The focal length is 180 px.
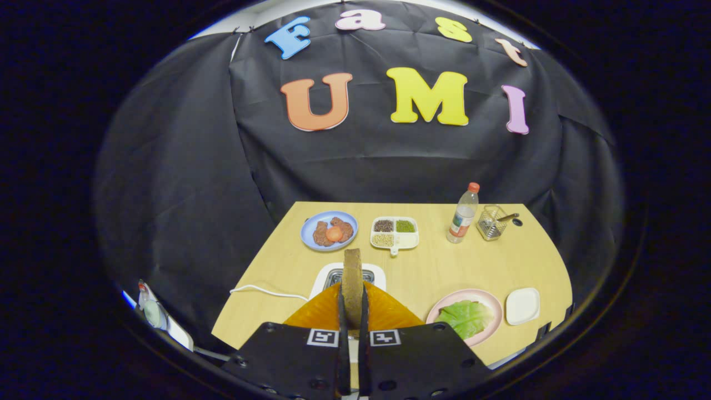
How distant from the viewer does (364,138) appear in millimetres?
751

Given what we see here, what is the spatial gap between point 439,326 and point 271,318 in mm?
463

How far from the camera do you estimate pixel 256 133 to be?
2.257 feet

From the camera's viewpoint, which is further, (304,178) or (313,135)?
(304,178)

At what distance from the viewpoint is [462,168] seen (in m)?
0.78

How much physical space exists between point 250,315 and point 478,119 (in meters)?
1.22

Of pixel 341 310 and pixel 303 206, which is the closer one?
pixel 341 310

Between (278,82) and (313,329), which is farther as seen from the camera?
(278,82)

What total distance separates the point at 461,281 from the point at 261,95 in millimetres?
1154

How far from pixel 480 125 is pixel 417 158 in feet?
1.29

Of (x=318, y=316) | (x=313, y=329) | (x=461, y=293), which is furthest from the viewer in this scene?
(x=461, y=293)

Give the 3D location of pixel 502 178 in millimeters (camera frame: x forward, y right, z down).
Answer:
(756, 796, -166)

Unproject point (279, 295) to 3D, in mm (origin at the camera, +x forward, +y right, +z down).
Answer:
(394, -223, 289)

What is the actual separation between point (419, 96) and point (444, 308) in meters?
0.88

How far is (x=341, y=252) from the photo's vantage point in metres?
0.55

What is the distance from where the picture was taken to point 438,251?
0.52m

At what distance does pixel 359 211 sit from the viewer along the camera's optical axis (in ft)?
2.45

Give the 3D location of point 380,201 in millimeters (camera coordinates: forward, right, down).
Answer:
(921, 104, -15)

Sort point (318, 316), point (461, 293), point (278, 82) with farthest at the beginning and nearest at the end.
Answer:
1. point (278, 82)
2. point (461, 293)
3. point (318, 316)

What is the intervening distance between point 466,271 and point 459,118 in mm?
732

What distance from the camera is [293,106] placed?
2.159 feet

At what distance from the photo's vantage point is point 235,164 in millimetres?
699

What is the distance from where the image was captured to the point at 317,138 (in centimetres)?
75.2
